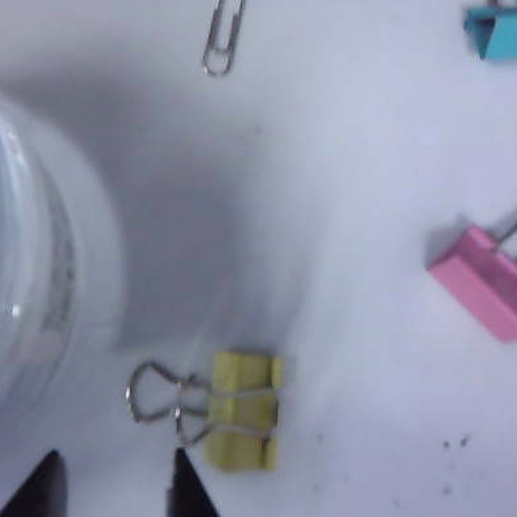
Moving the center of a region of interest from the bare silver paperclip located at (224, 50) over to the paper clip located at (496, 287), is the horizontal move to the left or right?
Right.
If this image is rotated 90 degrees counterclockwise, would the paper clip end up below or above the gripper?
Above.
